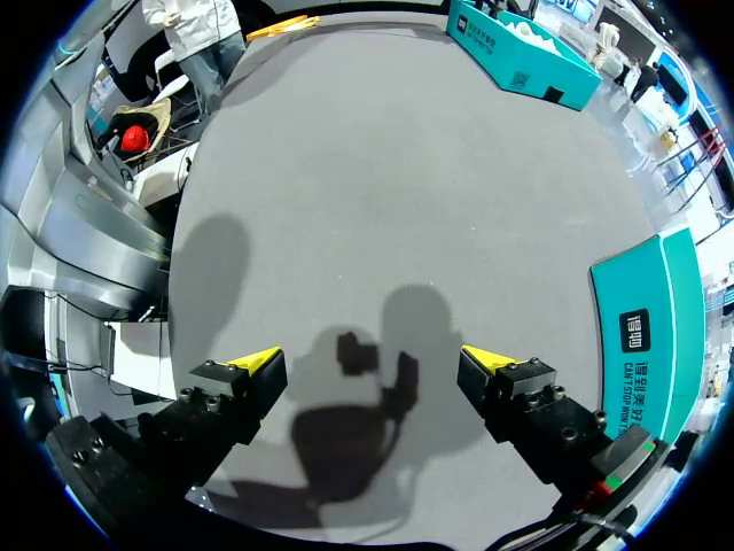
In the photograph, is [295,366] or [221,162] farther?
[221,162]

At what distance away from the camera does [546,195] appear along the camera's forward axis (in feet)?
0.95

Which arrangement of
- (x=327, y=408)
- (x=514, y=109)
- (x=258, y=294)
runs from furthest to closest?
1. (x=514, y=109)
2. (x=258, y=294)
3. (x=327, y=408)

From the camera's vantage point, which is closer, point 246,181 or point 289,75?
point 246,181

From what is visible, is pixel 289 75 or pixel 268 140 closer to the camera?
pixel 268 140

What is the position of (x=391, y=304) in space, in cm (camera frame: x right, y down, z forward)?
(2.3, 4.2, 25.2)

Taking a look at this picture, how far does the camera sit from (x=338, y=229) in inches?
10.92

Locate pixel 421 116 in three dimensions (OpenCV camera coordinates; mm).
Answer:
(82, -236, 330)

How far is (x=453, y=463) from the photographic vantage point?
0.20 m

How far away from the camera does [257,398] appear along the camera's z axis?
0.08 m

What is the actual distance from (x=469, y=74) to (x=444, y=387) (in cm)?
58.7

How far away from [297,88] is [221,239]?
32.0cm

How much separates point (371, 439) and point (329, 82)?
562 millimetres

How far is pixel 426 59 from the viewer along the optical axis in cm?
39.3

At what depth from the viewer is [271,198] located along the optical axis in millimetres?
293

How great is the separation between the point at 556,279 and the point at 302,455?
15.03 inches

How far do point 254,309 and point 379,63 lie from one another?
0.52m

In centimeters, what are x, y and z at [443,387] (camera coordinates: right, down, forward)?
(7.8, 13.0, 22.6)

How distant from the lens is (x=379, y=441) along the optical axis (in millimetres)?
210

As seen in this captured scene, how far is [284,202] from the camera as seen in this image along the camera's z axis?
11.41 inches

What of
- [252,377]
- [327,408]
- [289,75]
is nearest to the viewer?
[252,377]

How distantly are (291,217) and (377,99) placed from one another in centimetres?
25.5

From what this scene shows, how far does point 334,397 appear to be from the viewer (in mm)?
226
